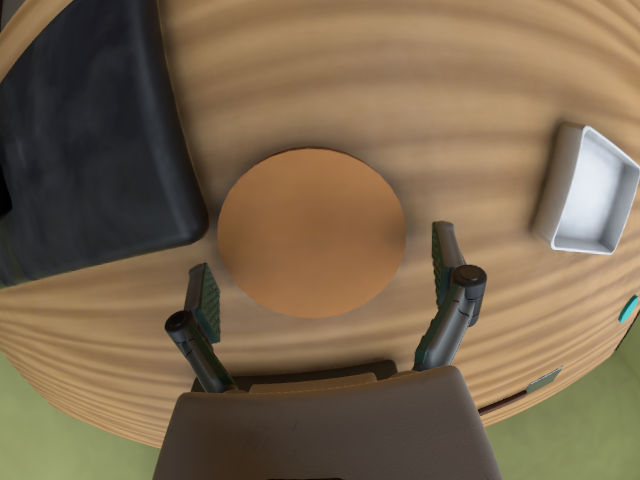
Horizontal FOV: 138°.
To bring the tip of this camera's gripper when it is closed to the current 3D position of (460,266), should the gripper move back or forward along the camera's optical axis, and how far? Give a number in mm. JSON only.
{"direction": "back", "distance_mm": 54}

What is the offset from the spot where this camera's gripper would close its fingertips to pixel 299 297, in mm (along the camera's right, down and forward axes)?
(-14, 28, 23)

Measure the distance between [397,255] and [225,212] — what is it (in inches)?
4.38

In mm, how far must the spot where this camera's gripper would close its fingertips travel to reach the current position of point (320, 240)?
12

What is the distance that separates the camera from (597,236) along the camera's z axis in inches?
6.90

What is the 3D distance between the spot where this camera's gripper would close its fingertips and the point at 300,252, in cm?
1.4

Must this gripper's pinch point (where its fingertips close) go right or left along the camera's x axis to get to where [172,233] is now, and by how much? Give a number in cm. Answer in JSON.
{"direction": "left", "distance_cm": 8.5}

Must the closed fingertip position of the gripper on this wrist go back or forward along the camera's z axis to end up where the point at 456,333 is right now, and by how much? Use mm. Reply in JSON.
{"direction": "back", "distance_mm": 75}

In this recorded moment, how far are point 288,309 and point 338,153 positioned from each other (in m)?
0.113

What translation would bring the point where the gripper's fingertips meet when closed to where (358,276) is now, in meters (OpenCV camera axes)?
(0.026, 0.012, 0.016)

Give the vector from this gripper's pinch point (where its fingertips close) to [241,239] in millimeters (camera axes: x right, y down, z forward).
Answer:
(-48, -12, 2)

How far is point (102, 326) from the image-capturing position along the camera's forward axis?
222mm

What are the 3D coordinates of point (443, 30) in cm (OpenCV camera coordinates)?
(7.4, -12.6, 11.1)

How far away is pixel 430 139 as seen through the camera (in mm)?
145

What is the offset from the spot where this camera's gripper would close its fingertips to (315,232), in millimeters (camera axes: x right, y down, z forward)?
(-2, -16, 0)

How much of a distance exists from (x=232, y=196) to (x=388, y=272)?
11.1cm

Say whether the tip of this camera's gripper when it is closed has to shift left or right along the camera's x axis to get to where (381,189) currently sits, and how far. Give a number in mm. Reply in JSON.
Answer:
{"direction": "right", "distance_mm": 35}

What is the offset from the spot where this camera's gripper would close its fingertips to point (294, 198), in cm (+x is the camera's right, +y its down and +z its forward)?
(-1.4, -3.5, -1.0)

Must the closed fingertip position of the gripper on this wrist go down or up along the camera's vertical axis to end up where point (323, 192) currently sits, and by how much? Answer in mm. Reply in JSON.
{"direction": "up", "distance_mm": 38}

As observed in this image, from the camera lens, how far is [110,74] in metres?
0.092
